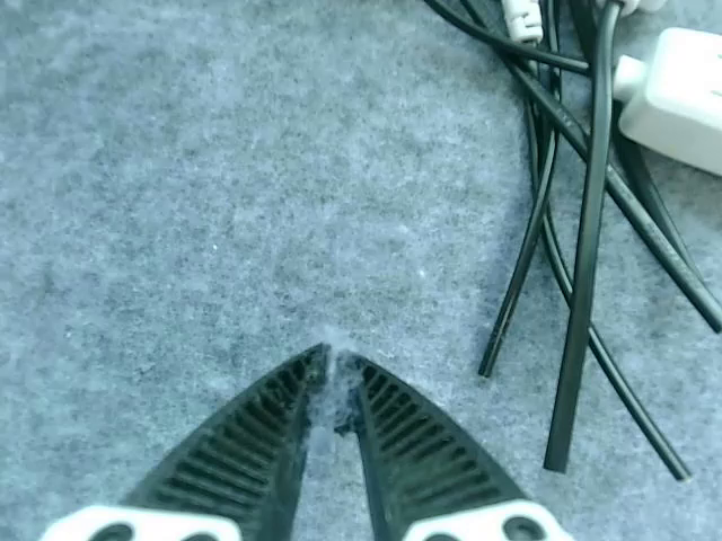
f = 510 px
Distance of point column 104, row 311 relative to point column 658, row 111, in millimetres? I get 163 millimetres.
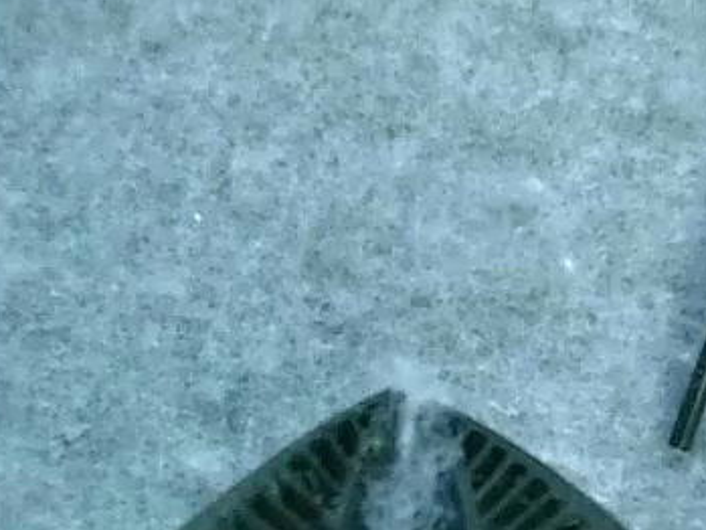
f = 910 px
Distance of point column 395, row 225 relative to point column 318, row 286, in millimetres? I get 16 millimetres.
